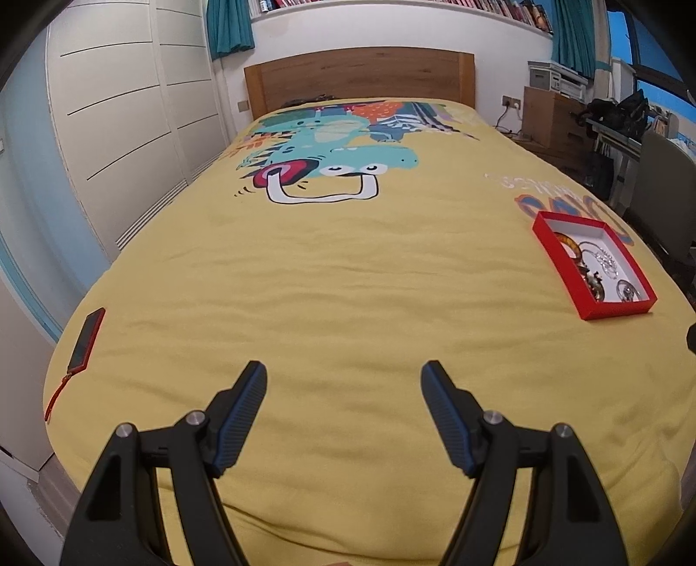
The spot at (173, 438) appears at a camera distance of 60 millimeters.
The distance from the camera to the spot at (405, 245) is 373 millimeters.
The depth of the spot at (380, 312) is 300 millimeters.
Judging by eye, the spot at (551, 424) is 169 millimeters from the camera.
From the lens, the spot at (191, 453) is about 56 millimeters away.
Relative to the camera, the spot at (543, 197) sits at a depth of 458 millimeters.
The spot at (191, 453) lies at a distance from the spot at (405, 245) of about 361 millimeters.
